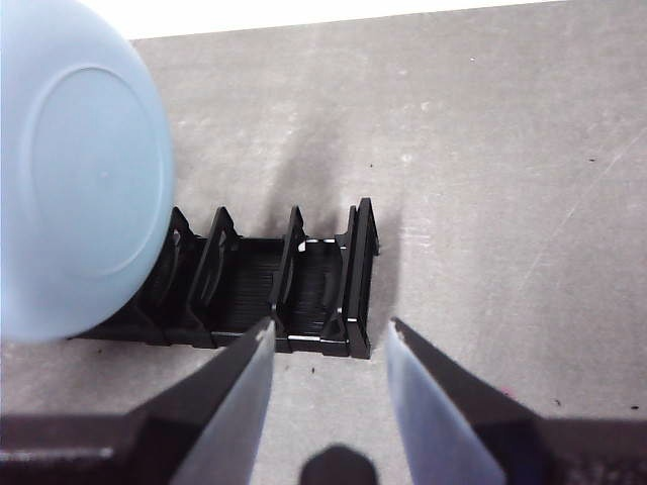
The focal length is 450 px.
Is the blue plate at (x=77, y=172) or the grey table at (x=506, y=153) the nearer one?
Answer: The blue plate, it seems.
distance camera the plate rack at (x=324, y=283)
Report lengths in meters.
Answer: Approximately 0.435 m.
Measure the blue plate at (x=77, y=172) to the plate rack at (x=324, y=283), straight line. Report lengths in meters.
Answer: I get 0.239 m.
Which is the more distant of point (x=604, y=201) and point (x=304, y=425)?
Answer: Point (x=604, y=201) is more distant.
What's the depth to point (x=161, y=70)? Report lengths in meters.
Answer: 0.684 m from the camera.
